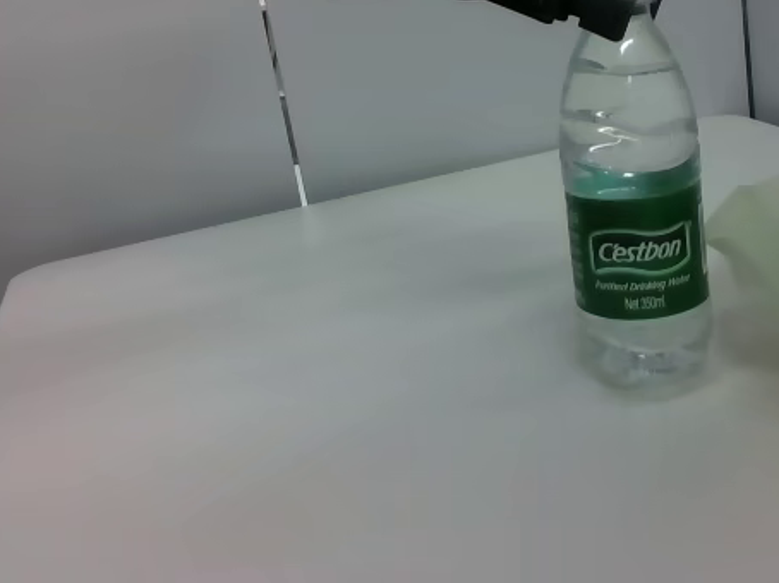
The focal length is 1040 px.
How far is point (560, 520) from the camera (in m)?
0.38
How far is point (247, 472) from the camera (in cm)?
44.3
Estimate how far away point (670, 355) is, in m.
0.44
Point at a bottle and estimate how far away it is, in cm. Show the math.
Location: (628, 112)
Endpoints: (565, 181), (699, 171)
Apparent size = sqrt((699 - 565)**2 + (181 - 171)**2) = 134 px
Real size ~ 5.6 cm
Depth = focal length * real size / apparent size = 1040 * 5.6 / 134 = 43.5 cm
